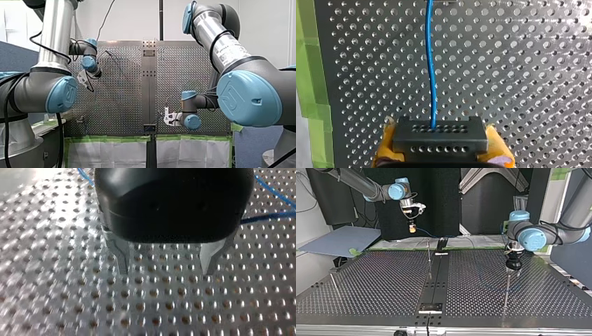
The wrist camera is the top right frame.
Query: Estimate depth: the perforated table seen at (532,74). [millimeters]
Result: Looks like 360 mm.
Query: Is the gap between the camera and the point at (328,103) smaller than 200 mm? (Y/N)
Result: N.
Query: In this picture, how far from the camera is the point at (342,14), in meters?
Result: About 0.368 m.
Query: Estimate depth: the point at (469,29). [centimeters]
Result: About 35.5 cm from the camera.
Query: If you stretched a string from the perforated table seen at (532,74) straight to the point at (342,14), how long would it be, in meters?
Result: roughly 0.273 m
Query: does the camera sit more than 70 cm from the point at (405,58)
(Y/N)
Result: N.
